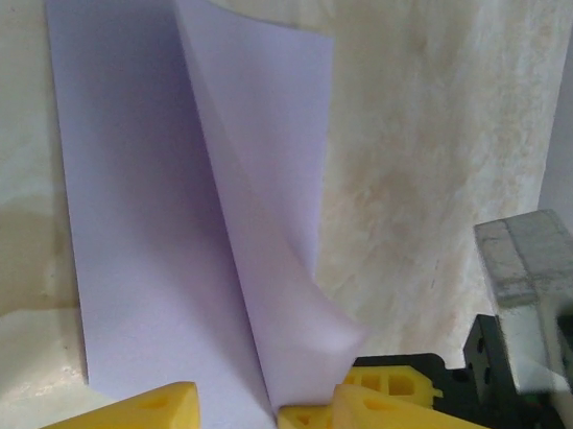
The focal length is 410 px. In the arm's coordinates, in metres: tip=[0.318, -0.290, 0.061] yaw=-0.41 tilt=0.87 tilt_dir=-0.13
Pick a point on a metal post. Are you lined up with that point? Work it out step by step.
Metal post: at (530, 262)
Going straight down, the gripper lands at: (151, 344)
Gap right in the image ~ 0.063 m
Gap up in the image ~ 0.028 m
Image right, in the arm's axes = (cos(yaw), sin(yaw)) = (cos(-0.41), sin(-0.41)) = (0.917, -0.399)
Image up, in the arm's axes = (-sin(yaw), cos(yaw)) = (0.399, 0.917)
Move = gap right * image right + gap up * image up = 0.063 * (0.917, -0.399) + 0.028 * (0.399, 0.917) = (0.069, 0.001) m
Goal = tip + move = (0.318, -0.290) + (0.069, 0.001) = (0.387, -0.289) m
Length of the move = sqrt(0.069**2 + 0.001**2) = 0.069 m
Lined up (within 0.02 m)? 0.069 >= 0.02, so no
